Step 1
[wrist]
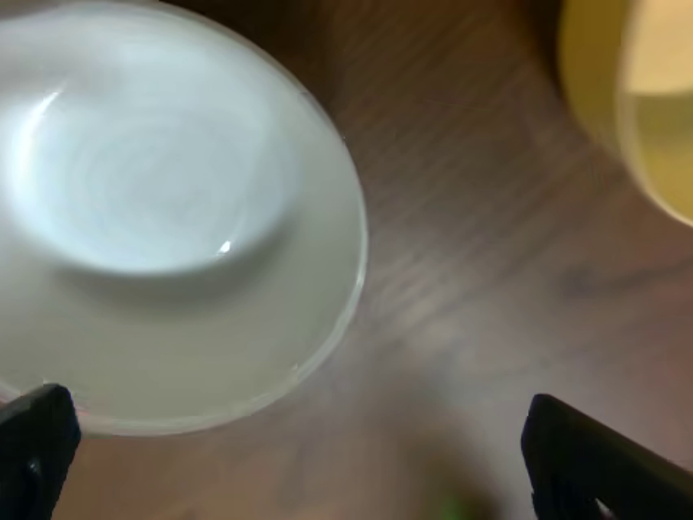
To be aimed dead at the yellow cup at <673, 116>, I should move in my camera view up.
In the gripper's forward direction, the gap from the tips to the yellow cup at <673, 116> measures 95 millimetres.
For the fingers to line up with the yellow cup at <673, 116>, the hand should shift 131 millimetres right.
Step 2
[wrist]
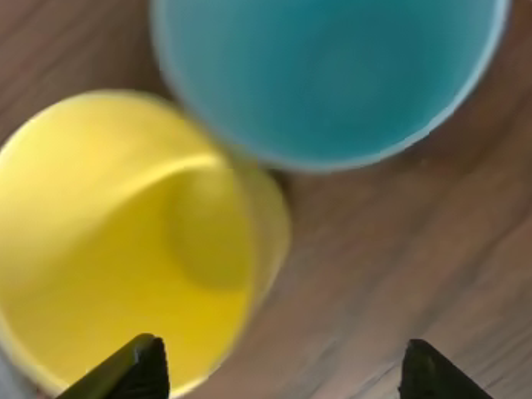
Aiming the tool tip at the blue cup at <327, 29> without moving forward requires 18 millimetres right and 51 millimetres up.
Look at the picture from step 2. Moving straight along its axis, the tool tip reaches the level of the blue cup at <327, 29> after 122 millimetres.
